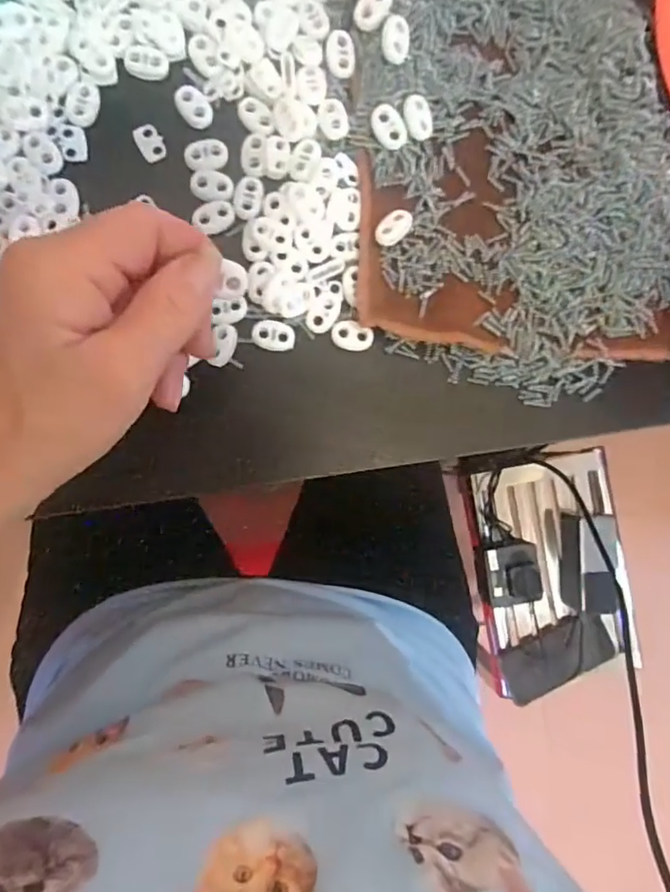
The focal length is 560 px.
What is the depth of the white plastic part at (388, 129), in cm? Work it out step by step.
Opposite edges: (388, 104), (388, 150)
True size: about 2.4 cm
Size in pixels = 150 - 104 = 46 px
Distance = focal length * true size / size in pixels = 560 * 2.4 / 46 = 29.2 cm
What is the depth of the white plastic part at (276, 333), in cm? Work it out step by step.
Opposite edges: (251, 335), (295, 335)
True size: about 2.4 cm
Size in pixels = 295 - 251 = 44 px
Distance = focal length * true size / size in pixels = 560 * 2.4 / 44 = 30.5 cm
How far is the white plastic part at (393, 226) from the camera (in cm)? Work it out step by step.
Opposite edges: (409, 212), (378, 244)
True size: about 2.4 cm
Size in pixels = sqrt((409 - 378)^2 + (244 - 212)^2) = 45 px
Distance = focal length * true size / size in pixels = 560 * 2.4 / 45 = 29.9 cm
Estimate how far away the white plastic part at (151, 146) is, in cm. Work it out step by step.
Opposite edges: (141, 125), (159, 161)
True size: about 2.1 cm
Size in pixels = sqrt((159 - 141)^2 + (161 - 125)^2) = 40 px
Distance = focal length * true size / size in pixels = 560 * 2.1 / 40 = 29.4 cm
